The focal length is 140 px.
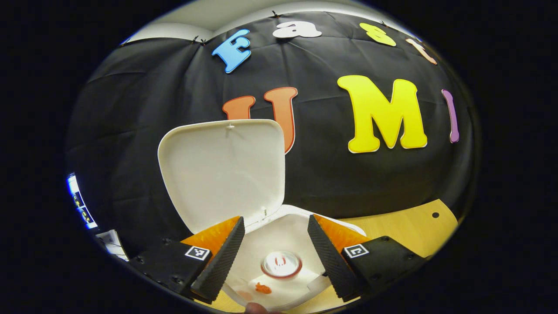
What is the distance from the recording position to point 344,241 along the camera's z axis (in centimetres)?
8.0

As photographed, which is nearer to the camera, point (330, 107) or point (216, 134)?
point (216, 134)

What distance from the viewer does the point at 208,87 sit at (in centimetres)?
50.0

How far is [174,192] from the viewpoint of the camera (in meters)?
0.11

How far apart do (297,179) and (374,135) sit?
315mm

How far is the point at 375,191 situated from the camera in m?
0.40

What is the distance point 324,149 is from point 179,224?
766 millimetres

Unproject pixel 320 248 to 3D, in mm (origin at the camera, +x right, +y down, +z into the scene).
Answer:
(35, 81, 90)

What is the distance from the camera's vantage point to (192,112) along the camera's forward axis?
518 mm

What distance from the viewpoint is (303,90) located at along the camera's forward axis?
413 mm

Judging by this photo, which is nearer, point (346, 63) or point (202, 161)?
point (202, 161)

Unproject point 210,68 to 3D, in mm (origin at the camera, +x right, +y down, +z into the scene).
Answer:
(-337, -523, 490)

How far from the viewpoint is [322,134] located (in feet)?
1.38

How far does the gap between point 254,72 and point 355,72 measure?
15.06 inches

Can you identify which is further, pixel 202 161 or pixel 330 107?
pixel 330 107

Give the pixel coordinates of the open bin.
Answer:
(261, 226)

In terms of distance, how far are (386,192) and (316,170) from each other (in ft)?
0.97

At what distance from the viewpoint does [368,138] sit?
37.2 cm
